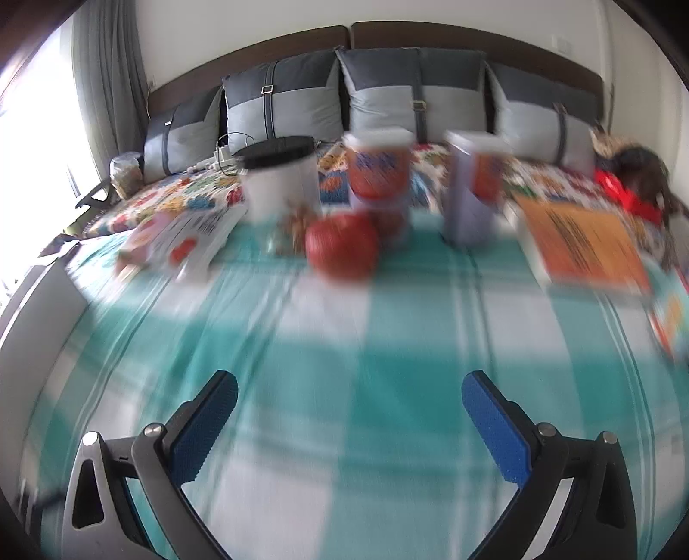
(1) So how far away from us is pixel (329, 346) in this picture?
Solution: Around 19.5 cm
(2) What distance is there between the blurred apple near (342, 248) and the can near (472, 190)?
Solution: Around 13.3 cm
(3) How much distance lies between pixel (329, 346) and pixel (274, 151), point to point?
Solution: Around 17.8 cm
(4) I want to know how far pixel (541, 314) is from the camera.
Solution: Around 19.2 cm
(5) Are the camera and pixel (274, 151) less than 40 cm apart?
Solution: Yes
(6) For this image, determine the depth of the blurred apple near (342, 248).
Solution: Around 20.9 cm
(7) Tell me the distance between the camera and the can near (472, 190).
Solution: Around 21.3 cm
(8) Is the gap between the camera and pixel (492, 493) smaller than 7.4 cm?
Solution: No
